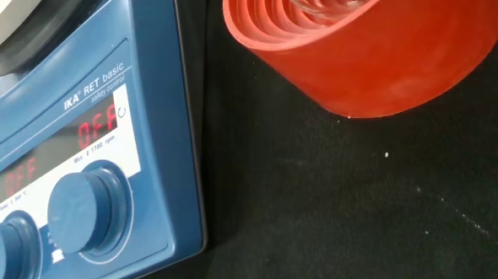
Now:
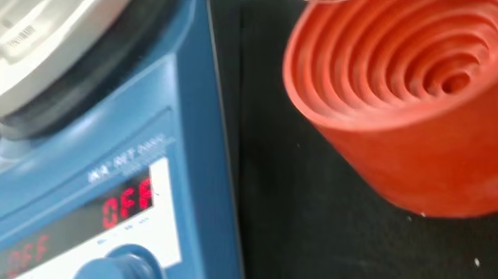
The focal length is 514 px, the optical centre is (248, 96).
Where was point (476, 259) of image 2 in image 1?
[386, 151]
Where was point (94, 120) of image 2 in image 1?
[63, 54]
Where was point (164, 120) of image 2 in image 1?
[122, 49]
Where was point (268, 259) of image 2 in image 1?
[226, 165]
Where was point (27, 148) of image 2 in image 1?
[14, 82]
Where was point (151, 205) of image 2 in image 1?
[116, 125]
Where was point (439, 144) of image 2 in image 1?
[342, 54]
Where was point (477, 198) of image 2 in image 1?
[387, 99]
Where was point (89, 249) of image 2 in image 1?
[68, 166]
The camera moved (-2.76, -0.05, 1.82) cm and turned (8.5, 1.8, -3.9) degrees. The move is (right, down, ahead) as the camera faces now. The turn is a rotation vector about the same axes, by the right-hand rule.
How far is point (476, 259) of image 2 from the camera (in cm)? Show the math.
In image 1: (386, 151)
Lens distortion: small
Corrected for the turn = (386, 151) rotated by (-8.5, -1.8, 3.9) degrees = (366, 238)
Shift in x = 366 - 476 = -110 px
Pixels from centre = 366 - 248 = 118 px
Depth = (focal length × move right - pixels from centre × move ahead) / shift = (514 × (-2.76) - 118 × 1.82) / (-110) = (-1418.64 - 214.76) / (-110) = -1633.4 / (-110) = 14.8 cm
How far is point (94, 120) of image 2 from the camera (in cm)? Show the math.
In image 1: (63, 54)
Lens distortion: small
Corrected for the turn = (63, 54) rotated by (-8.5, -1.8, 3.9) degrees = (46, 117)
Shift in x = 46 - 94 = -48 px
Pixels from centre = 46 - 248 = -202 px
Depth = (focal length × move right - pixels from centre × move ahead) / shift = (514 × (-2.76) - (-202) × 1.82) / (-48) = (-1418.64 - (-367.64)) / (-48) = -1051 / (-48) = 21.9 cm
